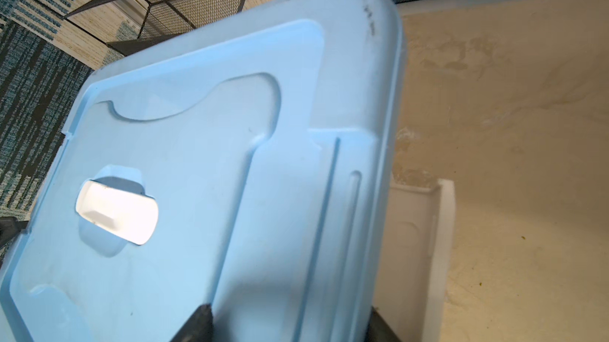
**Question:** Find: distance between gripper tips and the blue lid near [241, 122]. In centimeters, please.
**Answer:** 8.2

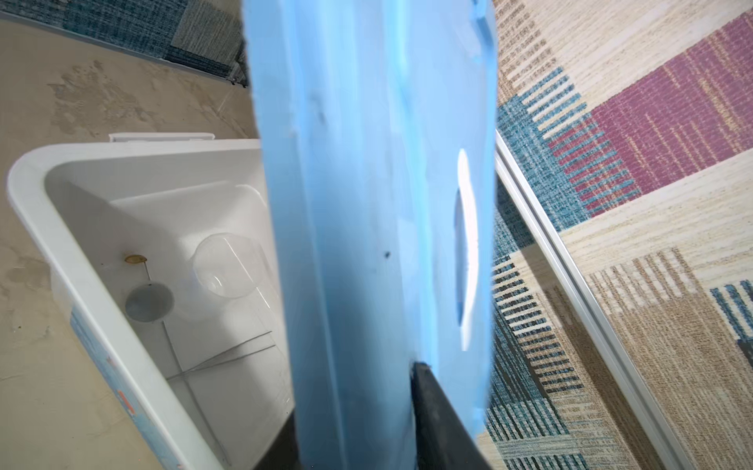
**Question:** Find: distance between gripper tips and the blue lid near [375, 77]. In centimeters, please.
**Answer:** 9.0

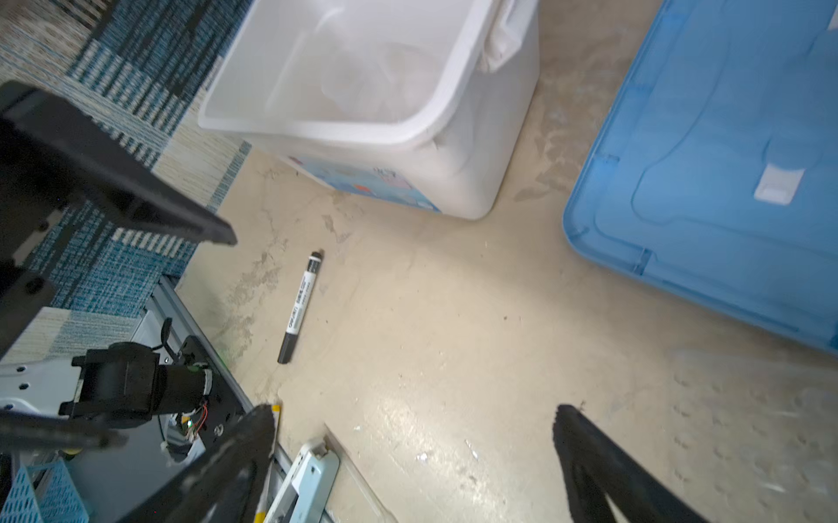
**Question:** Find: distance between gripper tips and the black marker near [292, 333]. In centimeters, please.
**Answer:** 34.0

